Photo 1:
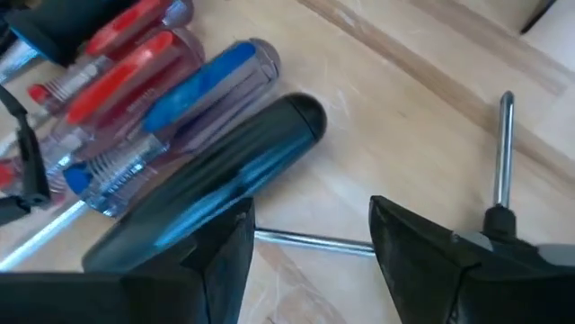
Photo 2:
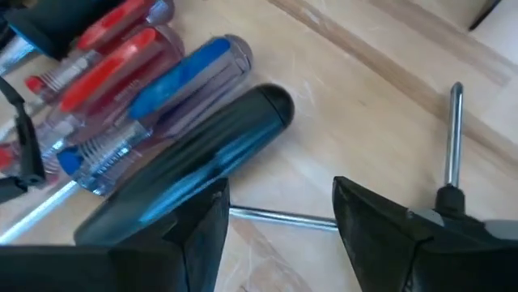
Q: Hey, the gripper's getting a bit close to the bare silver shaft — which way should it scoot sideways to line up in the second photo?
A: Right.
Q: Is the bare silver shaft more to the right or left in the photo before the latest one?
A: Right.
